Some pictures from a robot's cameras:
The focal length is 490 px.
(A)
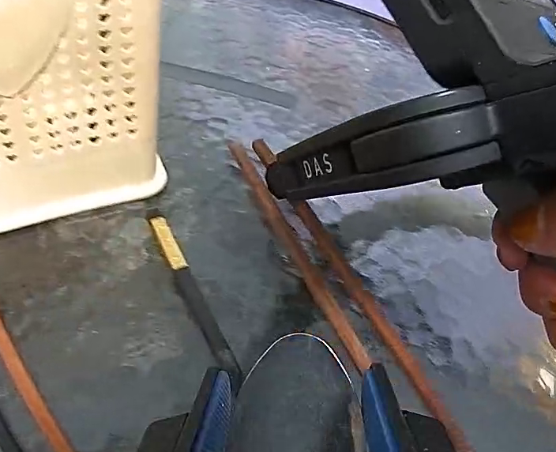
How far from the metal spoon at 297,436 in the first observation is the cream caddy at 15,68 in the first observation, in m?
Approximately 0.168 m
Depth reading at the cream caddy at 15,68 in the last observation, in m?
Approximately 0.166 m
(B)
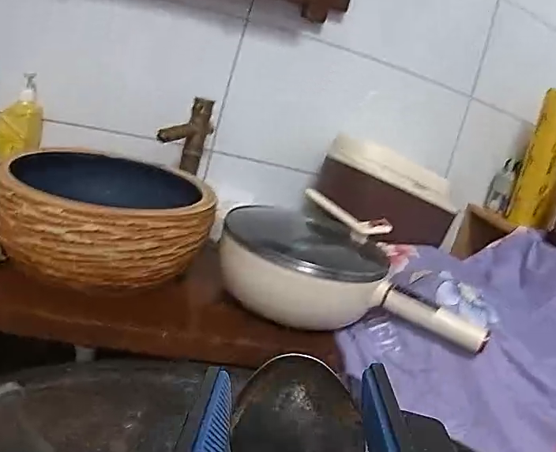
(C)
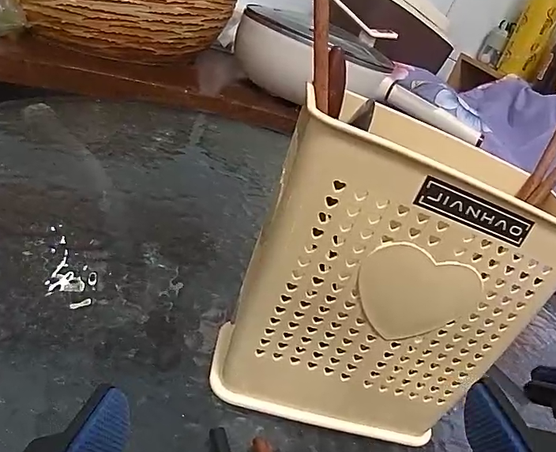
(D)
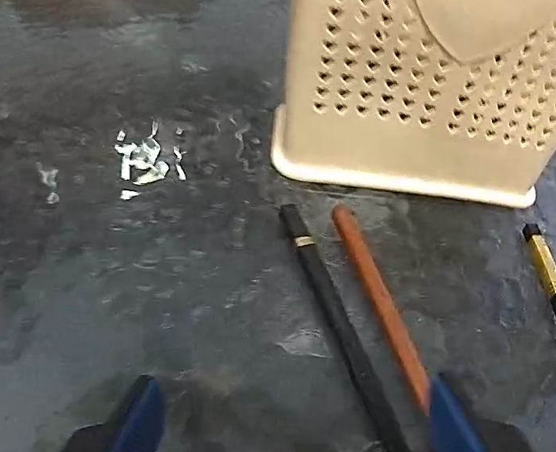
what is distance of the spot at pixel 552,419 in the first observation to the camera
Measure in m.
Approximately 0.165 m
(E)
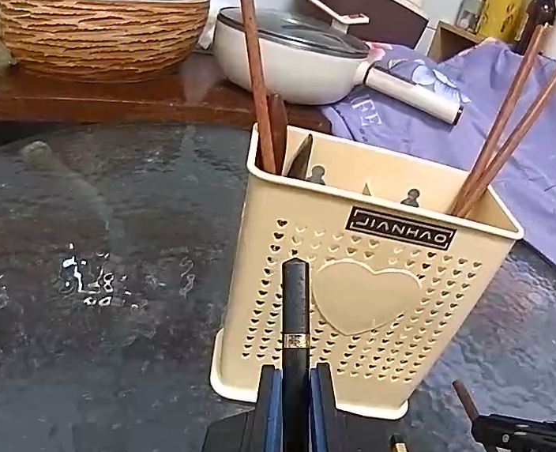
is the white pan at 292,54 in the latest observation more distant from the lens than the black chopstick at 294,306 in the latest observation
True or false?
True
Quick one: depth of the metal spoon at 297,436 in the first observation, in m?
Approximately 0.110 m
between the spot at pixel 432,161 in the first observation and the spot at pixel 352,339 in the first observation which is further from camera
The spot at pixel 352,339 in the first observation
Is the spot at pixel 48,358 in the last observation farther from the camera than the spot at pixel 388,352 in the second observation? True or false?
False
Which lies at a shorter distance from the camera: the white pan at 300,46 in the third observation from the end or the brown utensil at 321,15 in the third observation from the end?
The brown utensil
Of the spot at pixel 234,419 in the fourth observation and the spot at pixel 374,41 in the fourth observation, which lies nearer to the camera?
The spot at pixel 234,419 in the fourth observation
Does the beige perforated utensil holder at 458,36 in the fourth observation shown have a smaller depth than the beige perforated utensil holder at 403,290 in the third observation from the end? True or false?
True
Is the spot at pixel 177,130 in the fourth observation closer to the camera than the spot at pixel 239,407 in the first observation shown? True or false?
False
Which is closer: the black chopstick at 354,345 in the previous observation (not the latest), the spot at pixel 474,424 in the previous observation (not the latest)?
The spot at pixel 474,424 in the previous observation (not the latest)
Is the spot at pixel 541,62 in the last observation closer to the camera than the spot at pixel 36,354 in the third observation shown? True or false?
False
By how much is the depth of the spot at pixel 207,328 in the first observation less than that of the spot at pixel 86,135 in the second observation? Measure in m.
0.792 m
